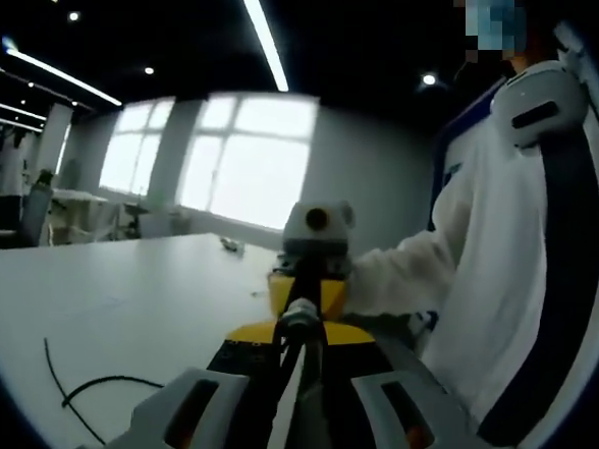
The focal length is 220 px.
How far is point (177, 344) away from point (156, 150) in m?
3.184

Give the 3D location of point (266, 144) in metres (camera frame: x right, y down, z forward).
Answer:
(-0.400, -0.974, 2.466)

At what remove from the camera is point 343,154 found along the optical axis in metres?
2.337

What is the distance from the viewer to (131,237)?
237.7cm

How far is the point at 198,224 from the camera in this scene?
2586 mm

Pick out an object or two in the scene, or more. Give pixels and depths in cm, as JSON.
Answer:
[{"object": "gland", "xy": [301, 313], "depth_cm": 11.3}]

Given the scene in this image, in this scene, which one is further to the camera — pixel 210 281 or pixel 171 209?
pixel 171 209

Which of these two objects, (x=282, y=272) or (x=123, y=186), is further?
(x=123, y=186)

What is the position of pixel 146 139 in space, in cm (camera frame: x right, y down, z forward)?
(-243.7, -134.7, 260.4)

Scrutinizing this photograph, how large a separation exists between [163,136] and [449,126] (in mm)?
3749

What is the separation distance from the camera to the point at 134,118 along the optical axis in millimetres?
2628

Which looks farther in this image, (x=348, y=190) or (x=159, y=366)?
(x=348, y=190)

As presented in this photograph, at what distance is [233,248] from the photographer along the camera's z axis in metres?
1.614

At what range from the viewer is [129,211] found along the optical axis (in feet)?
7.393

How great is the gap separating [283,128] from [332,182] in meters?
0.895

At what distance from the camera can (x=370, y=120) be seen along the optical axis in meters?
2.284

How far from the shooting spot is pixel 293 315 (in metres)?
0.112

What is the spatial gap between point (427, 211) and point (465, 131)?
104.9cm
